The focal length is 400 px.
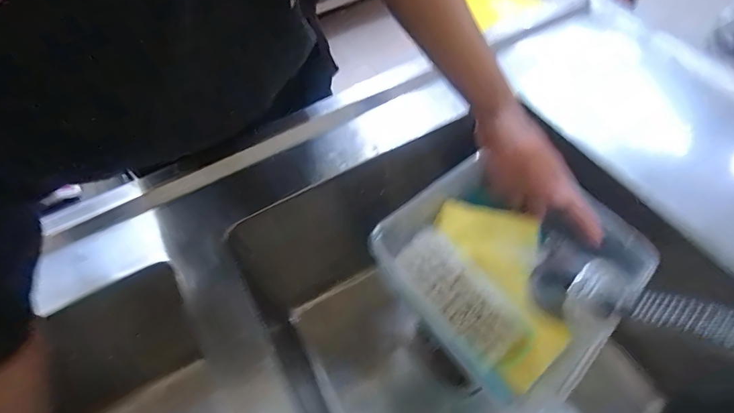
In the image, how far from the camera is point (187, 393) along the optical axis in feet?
2.526

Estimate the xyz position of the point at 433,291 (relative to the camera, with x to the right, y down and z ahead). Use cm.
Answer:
(5.7, 7.3, 33.8)

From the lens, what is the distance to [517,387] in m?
0.300

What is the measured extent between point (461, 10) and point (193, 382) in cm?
79.8

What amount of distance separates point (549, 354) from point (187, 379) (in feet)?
2.392

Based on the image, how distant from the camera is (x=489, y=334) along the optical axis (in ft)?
1.034

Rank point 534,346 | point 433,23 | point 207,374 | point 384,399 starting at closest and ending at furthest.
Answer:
point 534,346, point 433,23, point 384,399, point 207,374

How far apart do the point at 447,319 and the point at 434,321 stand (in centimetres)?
1.2

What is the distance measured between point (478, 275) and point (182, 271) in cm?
32.7

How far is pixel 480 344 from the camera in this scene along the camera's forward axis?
31.5 centimetres

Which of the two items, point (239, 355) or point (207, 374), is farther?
point (207, 374)

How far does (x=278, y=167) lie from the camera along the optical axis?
0.537 m

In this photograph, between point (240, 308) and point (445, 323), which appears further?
point (240, 308)

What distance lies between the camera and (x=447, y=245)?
0.351 metres

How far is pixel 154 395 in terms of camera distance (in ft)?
2.413

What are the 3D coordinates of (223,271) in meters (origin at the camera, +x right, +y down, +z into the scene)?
(-0.164, 0.074, 0.456)

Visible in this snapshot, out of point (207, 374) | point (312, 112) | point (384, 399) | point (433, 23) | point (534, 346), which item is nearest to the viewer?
point (534, 346)

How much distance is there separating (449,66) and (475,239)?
0.685 feet

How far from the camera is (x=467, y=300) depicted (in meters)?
0.326

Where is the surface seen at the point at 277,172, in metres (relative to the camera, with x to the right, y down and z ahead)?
(-0.119, -0.046, 0.533)

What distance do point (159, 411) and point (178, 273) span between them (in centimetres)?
43.2

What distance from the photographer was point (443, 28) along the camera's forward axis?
437 millimetres

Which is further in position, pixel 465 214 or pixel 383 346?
pixel 383 346
